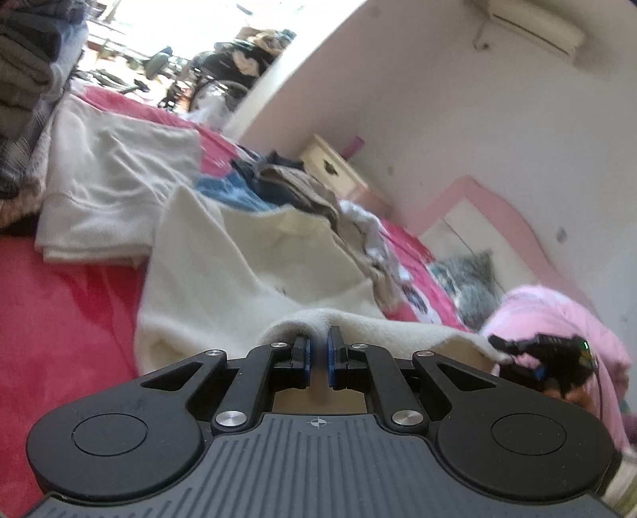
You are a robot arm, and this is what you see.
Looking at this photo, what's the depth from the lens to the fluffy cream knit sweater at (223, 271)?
31.0 cm.

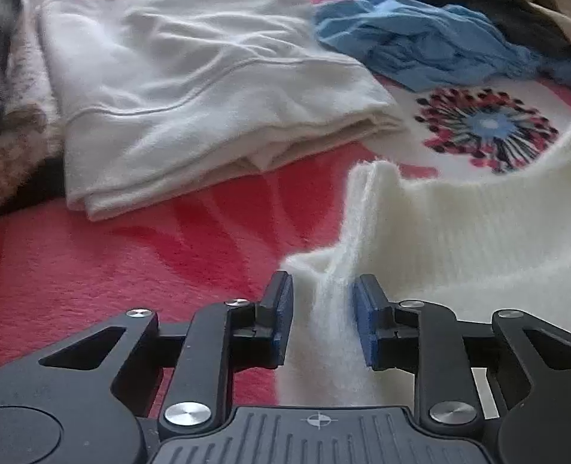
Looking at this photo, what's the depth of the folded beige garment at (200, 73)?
29.3 cm.

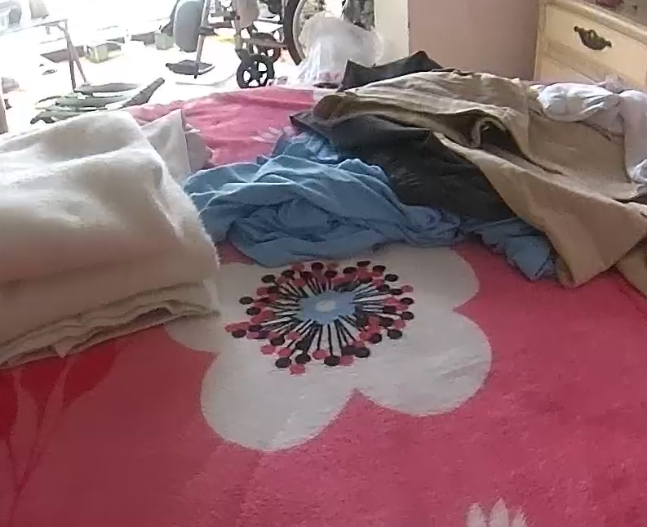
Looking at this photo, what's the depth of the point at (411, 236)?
51.4 cm.

